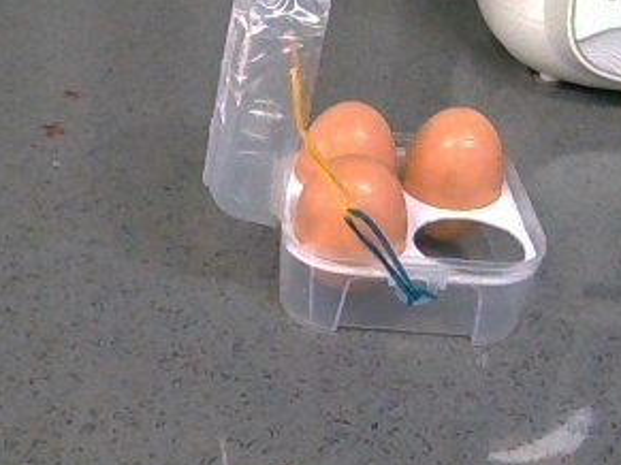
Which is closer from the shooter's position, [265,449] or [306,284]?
[265,449]

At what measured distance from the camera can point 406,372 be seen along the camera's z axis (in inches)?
12.40

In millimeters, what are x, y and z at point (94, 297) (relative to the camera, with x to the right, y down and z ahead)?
(-86, 26, 332)

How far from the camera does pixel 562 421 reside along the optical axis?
0.302 metres

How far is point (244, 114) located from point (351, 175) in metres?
0.046

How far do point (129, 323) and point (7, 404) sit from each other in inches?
2.29

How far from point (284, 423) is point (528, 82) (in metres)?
0.361

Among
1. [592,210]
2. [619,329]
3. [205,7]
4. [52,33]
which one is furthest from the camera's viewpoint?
[205,7]

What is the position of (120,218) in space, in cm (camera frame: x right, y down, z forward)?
(-8.7, -0.6, 38.3)

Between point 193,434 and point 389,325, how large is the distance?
9.2 cm

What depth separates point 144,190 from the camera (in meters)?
0.407

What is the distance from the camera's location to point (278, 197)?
321mm

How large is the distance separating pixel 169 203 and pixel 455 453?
18.2cm

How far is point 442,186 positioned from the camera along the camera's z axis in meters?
0.351

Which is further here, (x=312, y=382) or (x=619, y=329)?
(x=619, y=329)

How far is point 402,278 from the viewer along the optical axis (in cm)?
30.7

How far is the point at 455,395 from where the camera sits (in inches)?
12.07

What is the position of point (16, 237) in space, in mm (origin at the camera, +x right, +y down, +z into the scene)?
(-129, 2, 363)

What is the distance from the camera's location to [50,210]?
38.5cm

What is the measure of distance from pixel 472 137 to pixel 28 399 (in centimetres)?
20.0

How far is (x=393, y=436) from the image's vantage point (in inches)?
11.29

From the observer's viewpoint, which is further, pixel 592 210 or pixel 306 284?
pixel 592 210

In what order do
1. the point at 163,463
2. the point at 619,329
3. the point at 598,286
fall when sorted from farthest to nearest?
1. the point at 598,286
2. the point at 619,329
3. the point at 163,463
